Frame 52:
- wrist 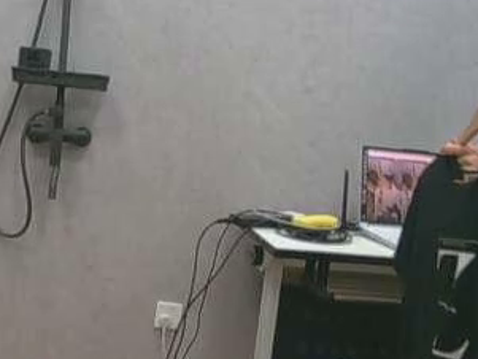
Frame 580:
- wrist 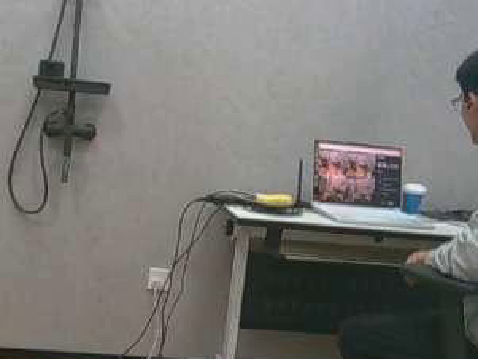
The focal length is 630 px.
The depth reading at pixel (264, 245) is 217 cm.
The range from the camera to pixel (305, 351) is 256 cm.
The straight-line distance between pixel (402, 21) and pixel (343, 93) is 34 cm.
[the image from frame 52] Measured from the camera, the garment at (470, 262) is 107 cm away.
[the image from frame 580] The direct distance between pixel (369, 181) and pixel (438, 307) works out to 87 cm.
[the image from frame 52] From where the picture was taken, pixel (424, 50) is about 209 cm away.
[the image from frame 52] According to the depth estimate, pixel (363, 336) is 193 cm from the camera.
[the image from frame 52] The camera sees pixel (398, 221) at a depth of 189 cm.
